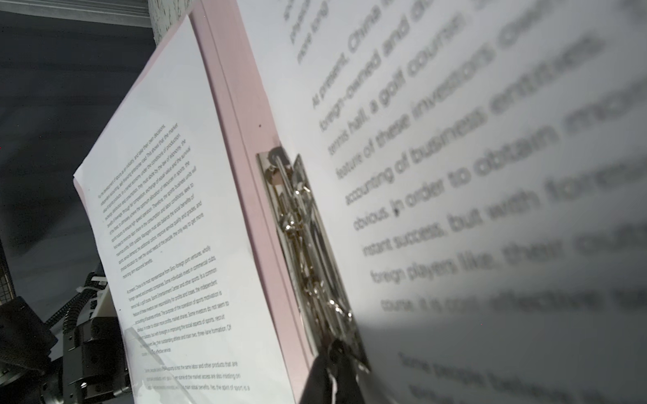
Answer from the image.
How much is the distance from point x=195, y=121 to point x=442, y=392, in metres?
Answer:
0.14 m.
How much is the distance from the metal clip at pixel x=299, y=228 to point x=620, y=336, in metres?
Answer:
0.09 m.
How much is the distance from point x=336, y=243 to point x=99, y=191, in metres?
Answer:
0.23 m.
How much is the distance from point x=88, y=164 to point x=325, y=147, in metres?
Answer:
0.24 m.
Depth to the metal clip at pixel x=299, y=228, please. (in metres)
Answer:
0.11 m.
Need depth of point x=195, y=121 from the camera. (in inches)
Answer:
5 in.
